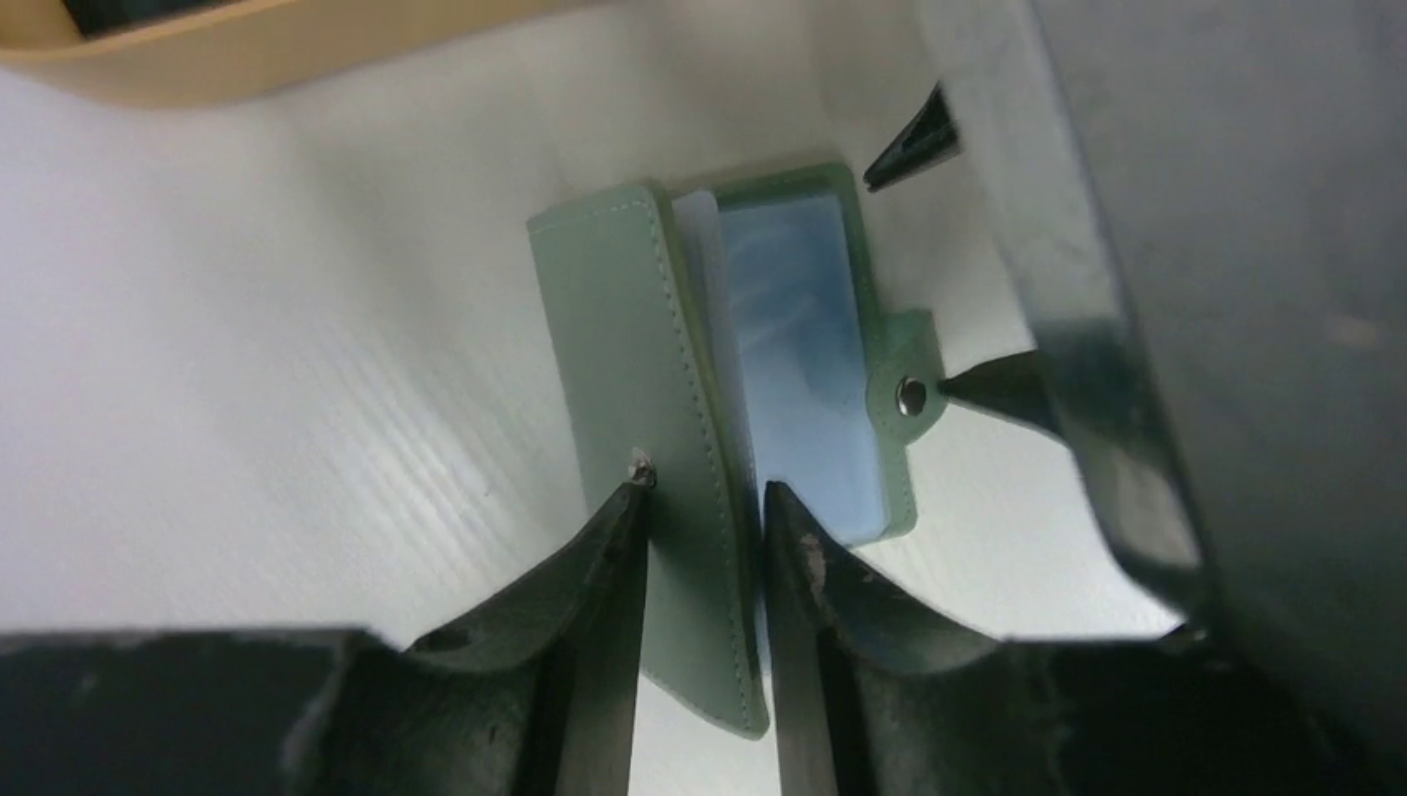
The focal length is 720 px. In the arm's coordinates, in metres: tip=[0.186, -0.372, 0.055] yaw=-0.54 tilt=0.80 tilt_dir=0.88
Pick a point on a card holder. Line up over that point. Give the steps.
Card holder: at (754, 269)
Spot straight below the gripper: (705, 489)
Offset right in the image ≈ 0.019 m
Offset up in the image ≈ 0.049 m
Image right, in the arm's axes = (cos(yaw), sin(yaw)) = (cos(-0.54), sin(-0.54)) = (0.858, -0.514)
Image up, in the arm's axes = (-sin(yaw), cos(yaw)) = (0.514, 0.858)
Move = offset right × image right + offset up × image up = 0.019 × (0.858, -0.514) + 0.049 × (0.514, 0.858) = (0.041, 0.032) m
Goal = tip + move = (0.186, -0.372) + (0.041, 0.032) = (0.227, -0.340) m
Distance to move = √(0.041² + 0.032²) = 0.052 m
Already lined up (within 0.02 m)? 0.052 ≥ 0.02, so no
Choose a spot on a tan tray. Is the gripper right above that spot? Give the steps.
Tan tray: at (231, 50)
Spot straight below the gripper: (705, 489)
Offset right in the image ≈ -0.093 m
Offset up in the image ≈ 0.090 m
Image right, in the arm's axes = (cos(yaw), sin(yaw)) = (cos(-0.54), sin(-0.54)) = (0.858, -0.514)
Image up, in the arm's axes = (-sin(yaw), cos(yaw)) = (0.514, 0.858)
Move = offset right × image right + offset up × image up = -0.093 × (0.858, -0.514) + 0.090 × (0.514, 0.858) = (-0.034, 0.125) m
Goal = tip + move = (0.186, -0.372) + (-0.034, 0.125) = (0.152, -0.247) m
Distance to move = √((-0.034)² + 0.125²) = 0.130 m
Lined up (within 0.02 m)? 0.130 ≥ 0.02, so no
